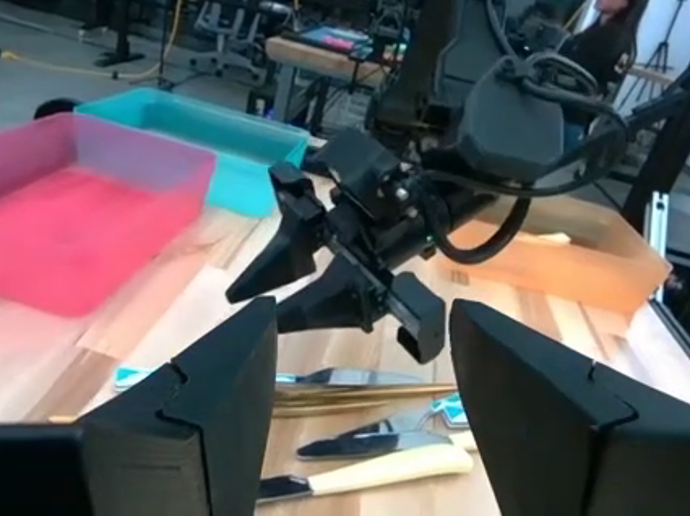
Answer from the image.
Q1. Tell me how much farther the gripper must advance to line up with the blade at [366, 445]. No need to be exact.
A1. 167 millimeters

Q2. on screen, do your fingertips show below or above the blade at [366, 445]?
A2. above

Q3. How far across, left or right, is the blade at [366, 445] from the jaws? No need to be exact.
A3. 21 millimeters to the right

